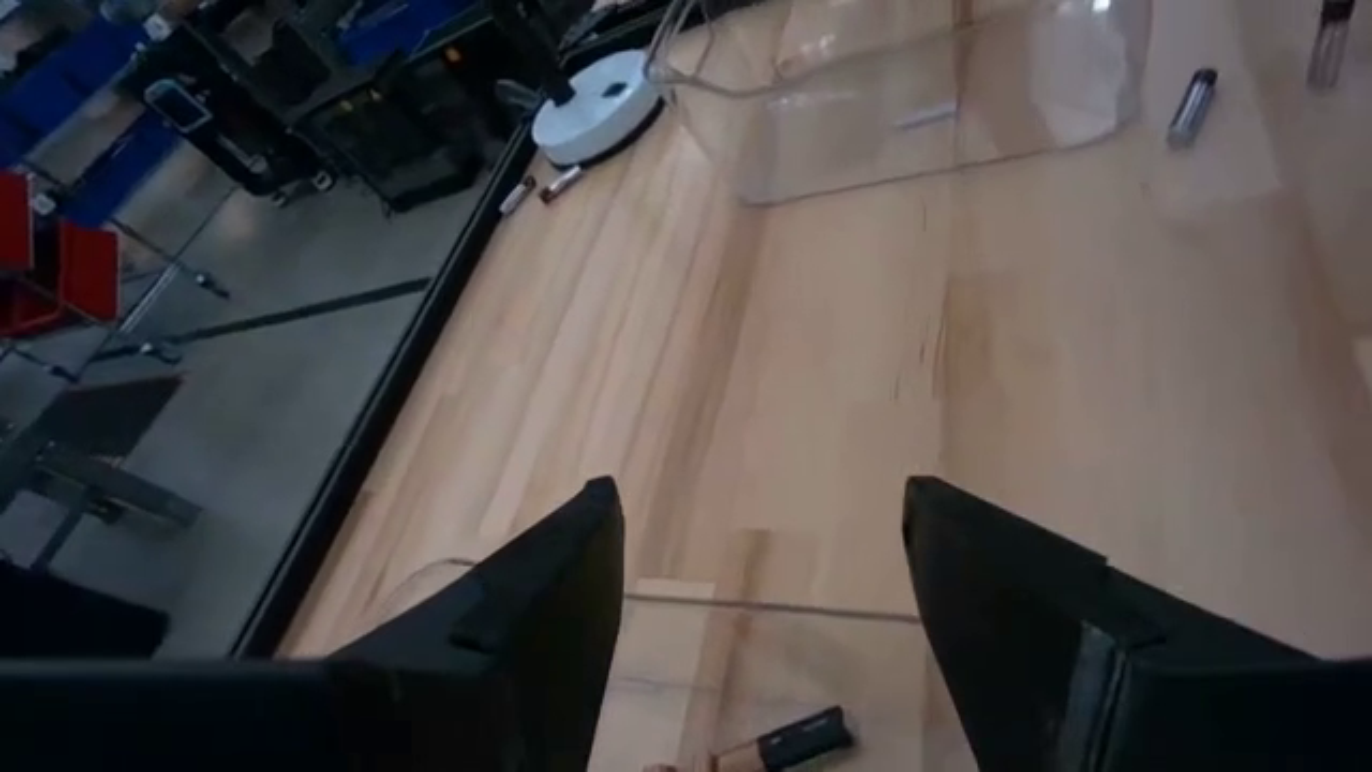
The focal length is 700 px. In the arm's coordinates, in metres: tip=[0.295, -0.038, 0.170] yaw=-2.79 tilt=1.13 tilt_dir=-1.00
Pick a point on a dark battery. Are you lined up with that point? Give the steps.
Dark battery: at (798, 738)
Where the gripper would land if lowered straight down: below the image
Offset right in the image: about -0.044 m
Offset up in the image: about 0.014 m
Image right, in the arm's axes = (cos(yaw), sin(yaw)) = (cos(-2.79), sin(-2.79)) = (-0.939, -0.344)
Image up, in the arm's axes = (-sin(yaw), cos(yaw)) = (0.344, -0.939)
Move = offset right * image right + offset up * image up = -0.044 * (-0.939, -0.344) + 0.014 * (0.344, -0.939) = (0.046, 0.002) m
Target = tip + move = (0.295, -0.038) + (0.046, 0.002) = (0.341, -0.036) m
Distance to move = sqrt(0.046^2 + 0.002^2) = 0.046 m
Lined up (within 0.02 m)? 0.046 >= 0.02, so no
